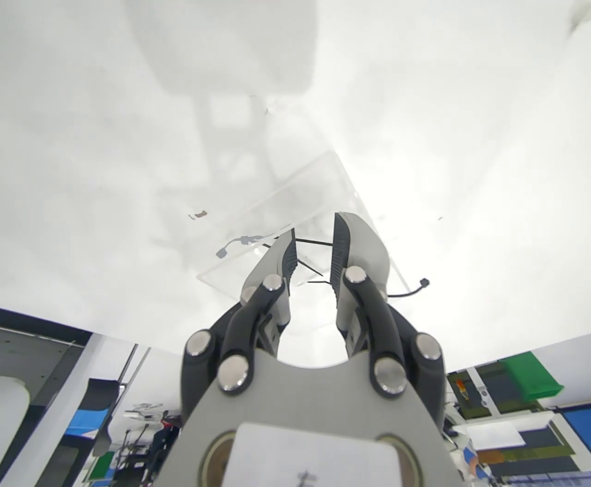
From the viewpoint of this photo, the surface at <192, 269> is 162 mm away.
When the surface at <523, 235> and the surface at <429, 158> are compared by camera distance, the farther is the surface at <523, 235>.
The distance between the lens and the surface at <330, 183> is 128 mm.
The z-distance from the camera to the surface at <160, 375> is 1899 mm.
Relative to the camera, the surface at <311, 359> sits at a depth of 296 mm.
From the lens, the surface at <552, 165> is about 134 mm away.
